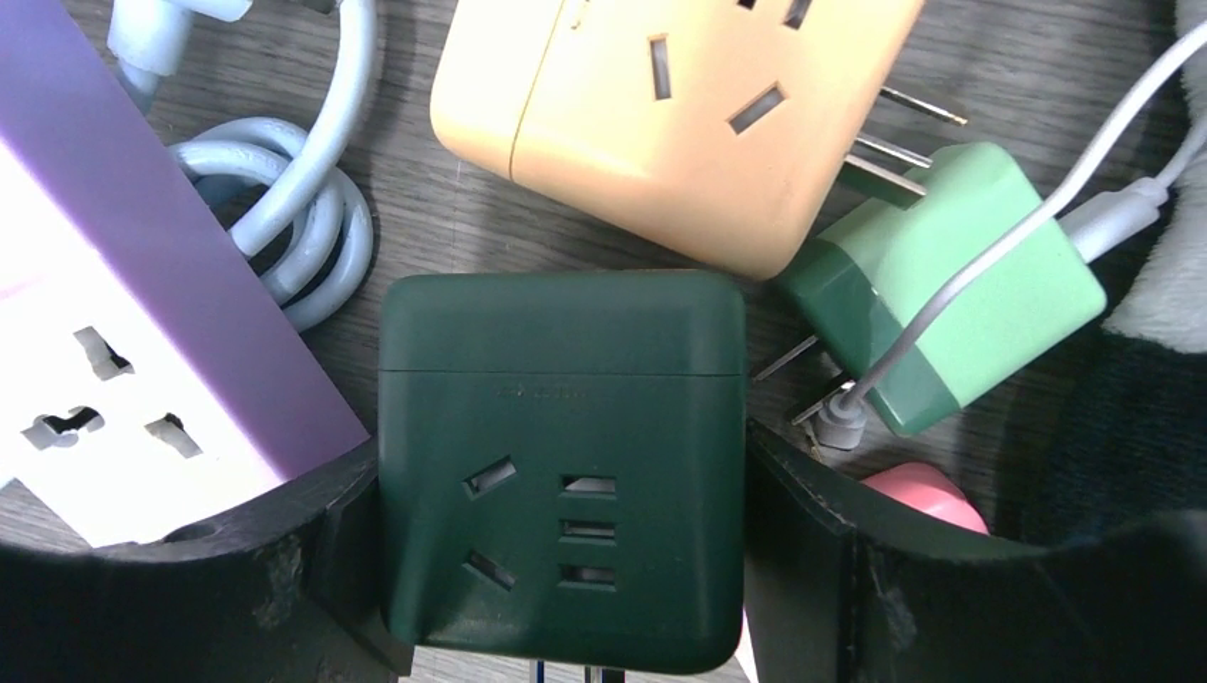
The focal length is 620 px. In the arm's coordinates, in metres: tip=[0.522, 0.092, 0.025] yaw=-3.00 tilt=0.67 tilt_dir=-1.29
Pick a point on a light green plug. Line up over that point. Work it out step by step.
Light green plug: at (1001, 310)
Going straight down, the gripper lands at: (583, 423)
Error right in the image ≈ 0.079 m
Error up in the image ≈ 0.032 m
Image right, in the arm's axes = (cos(yaw), sin(yaw)) = (cos(-3.00), sin(-3.00)) = (-0.990, -0.141)
Image up, in the arm's axes = (-sin(yaw), cos(yaw)) = (0.141, -0.990)
Move = error right × image right + error up × image up = 0.079 × (-0.990, -0.141) + 0.032 × (0.141, -0.990) = (-0.074, -0.043) m
New position = tip + move = (0.522, 0.092) + (-0.074, -0.043) = (0.448, 0.049) m
Distance to move = √((-0.074)² + (-0.043)²) = 0.086 m
Lined up before moving (within 0.02 m)? 0.086 ≥ 0.02, so no
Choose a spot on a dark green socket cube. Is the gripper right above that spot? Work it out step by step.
Dark green socket cube: at (562, 470)
Going straight down, the gripper lands at: (583, 423)
Error right in the image ≈ 0.005 m (measured parallel to the ground, though from here the point appears left of the landing spot)
Error up in the image ≈ 0.014 m (measured parallel to the ground, though from here the point appears below the landing spot)
Image right, in the arm's axes = (cos(yaw), sin(yaw)) = (cos(-3.00), sin(-3.00)) = (-0.990, -0.141)
Image up, in the arm's axes = (-sin(yaw), cos(yaw)) = (0.141, -0.990)
Move = error right × image right + error up × image up = 0.005 × (-0.990, -0.141) + 0.014 × (0.141, -0.990) = (-0.003, -0.015) m
New position = tip + move = (0.522, 0.092) + (-0.003, -0.015) = (0.519, 0.077) m
Distance to move = √((-0.003)² + (-0.015)²) = 0.015 m
Lined up (within 0.02 m)? 0.015 < 0.02, so yes
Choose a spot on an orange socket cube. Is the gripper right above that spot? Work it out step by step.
Orange socket cube: at (669, 114)
Going straight down, the gripper lands at: (583, 423)
Error right in the image ≈ 0.019 m
Error up in the image ≈ 0.062 m
Image right, in the arm's axes = (cos(yaw), sin(yaw)) = (cos(-3.00), sin(-3.00)) = (-0.990, -0.141)
Image up, in the arm's axes = (-sin(yaw), cos(yaw)) = (0.141, -0.990)
Move = error right × image right + error up × image up = 0.019 × (-0.990, -0.141) + 0.062 × (0.141, -0.990) = (-0.010, -0.064) m
New position = tip + move = (0.522, 0.092) + (-0.010, -0.064) = (0.512, 0.028) m
Distance to move = √((-0.010)² + (-0.064)²) = 0.065 m
Lined up (within 0.02 m)? 0.065 ≥ 0.02, so no
